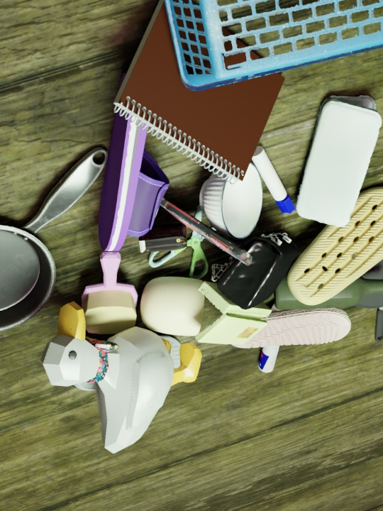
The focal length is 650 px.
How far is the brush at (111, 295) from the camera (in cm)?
103.0
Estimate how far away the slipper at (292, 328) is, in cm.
124.8
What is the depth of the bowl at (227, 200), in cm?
99.2
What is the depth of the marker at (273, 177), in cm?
103.2
